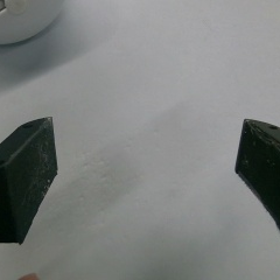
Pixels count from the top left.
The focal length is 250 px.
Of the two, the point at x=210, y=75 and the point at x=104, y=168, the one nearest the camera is the point at x=104, y=168.
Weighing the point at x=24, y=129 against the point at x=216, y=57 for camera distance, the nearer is the point at x=24, y=129.
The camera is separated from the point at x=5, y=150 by 7.7 cm.
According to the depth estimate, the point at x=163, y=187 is 14.2 cm from the camera.
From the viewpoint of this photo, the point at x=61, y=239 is 12.6 cm away.
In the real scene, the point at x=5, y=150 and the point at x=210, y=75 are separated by 13.9 cm, point to point.
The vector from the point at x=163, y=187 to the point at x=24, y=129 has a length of 8.1 cm.
